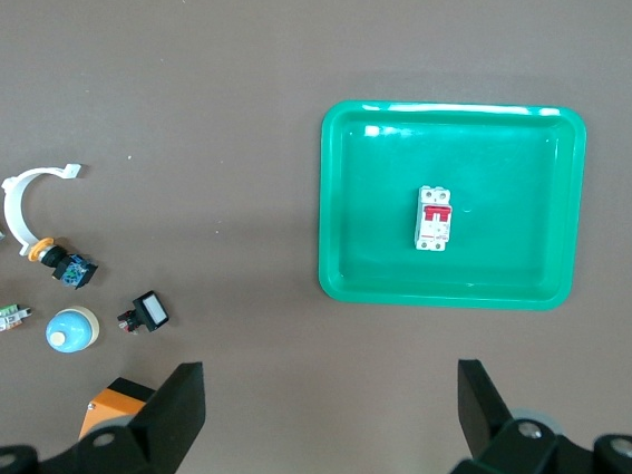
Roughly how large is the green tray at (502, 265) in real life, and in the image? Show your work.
True size ≈ 33.9 cm
Edge pixels: (319, 200), (580, 209)
Size in the image = sqrt((580 - 319)^2 + (209 - 200)^2) = 261 px
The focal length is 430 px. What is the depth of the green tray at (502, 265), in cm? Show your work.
Depth = focal length * true size / size in the image = 430 * 33.9 / 261 = 55.9 cm
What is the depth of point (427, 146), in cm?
57.3
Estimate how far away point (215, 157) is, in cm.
58.8
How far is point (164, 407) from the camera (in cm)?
12.0
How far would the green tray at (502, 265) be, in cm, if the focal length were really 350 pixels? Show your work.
Depth = focal length * true size / size in the image = 350 * 33.9 / 261 = 45.5 cm
